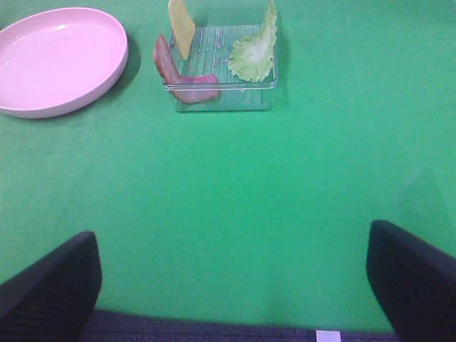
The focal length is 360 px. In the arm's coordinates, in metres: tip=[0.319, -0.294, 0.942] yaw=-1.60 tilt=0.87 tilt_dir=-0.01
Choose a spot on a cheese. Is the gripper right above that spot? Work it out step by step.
Cheese: at (182, 24)
Where the gripper would land: (227, 315)
Error right in the picture ≈ -0.060 m
Error up in the picture ≈ 0.367 m
Picture right, in the arm's axes = (cos(yaw), sin(yaw)) = (cos(-1.60), sin(-1.60)) = (-0.029, -1.000)
Picture up, in the arm's axes = (-sin(yaw), cos(yaw)) = (1.000, -0.029)
Move = error right × picture right + error up × picture up = -0.060 × (-0.029, -1.000) + 0.367 × (1.000, -0.029) = (0.369, 0.049) m
Target = tip + move = (0.319, -0.294) + (0.369, 0.049) = (0.688, -0.245) m
Distance to move = √(0.369² + 0.049²) = 0.372 m
Lined up (within 0.02 m)? 0.372 ≥ 0.02, so no
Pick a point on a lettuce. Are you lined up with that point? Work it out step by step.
Lettuce: at (252, 53)
Where the gripper would land: (227, 315)
Error right in the picture ≈ 0.035 m
Error up in the picture ≈ 0.333 m
Picture right, in the arm's axes = (cos(yaw), sin(yaw)) = (cos(-1.60), sin(-1.60)) = (-0.029, -1.000)
Picture up, in the arm's axes = (-sin(yaw), cos(yaw)) = (1.000, -0.029)
Move = error right × picture right + error up × picture up = 0.035 × (-0.029, -1.000) + 0.333 × (1.000, -0.029) = (0.332, -0.045) m
Target = tip + move = (0.319, -0.294) + (0.332, -0.045) = (0.651, -0.339) m
Distance to move = √(0.332² + (-0.045)²) = 0.335 m
Lined up (within 0.02 m)? 0.335 ≥ 0.02, so no
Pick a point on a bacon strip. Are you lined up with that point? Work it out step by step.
Bacon strip: at (164, 60)
Where the gripper would land: (227, 315)
Error right in the picture ≈ -0.071 m
Error up in the picture ≈ 0.259 m
Picture right, in the arm's axes = (cos(yaw), sin(yaw)) = (cos(-1.60), sin(-1.60)) = (-0.029, -1.000)
Picture up, in the arm's axes = (-sin(yaw), cos(yaw)) = (1.000, -0.029)
Move = error right × picture right + error up × picture up = -0.071 × (-0.029, -1.000) + 0.259 × (1.000, -0.029) = (0.261, 0.063) m
Target = tip + move = (0.319, -0.294) + (0.261, 0.063) = (0.580, -0.231) m
Distance to move = √(0.261² + 0.063²) = 0.268 m
Lined up (within 0.02 m)? 0.268 ≥ 0.02, so no
